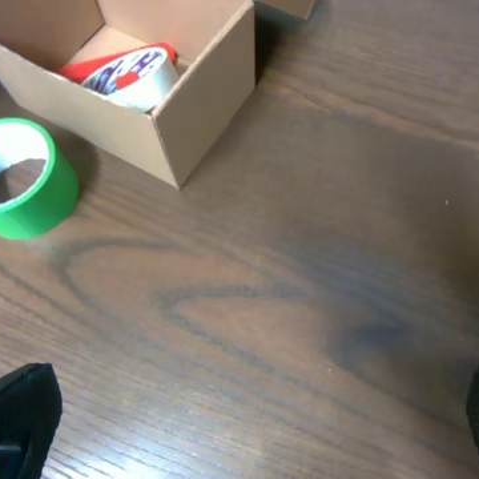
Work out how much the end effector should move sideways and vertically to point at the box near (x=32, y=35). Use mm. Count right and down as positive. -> [-208, -77]
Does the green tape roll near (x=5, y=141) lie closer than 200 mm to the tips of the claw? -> No
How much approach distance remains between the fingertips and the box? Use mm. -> 352
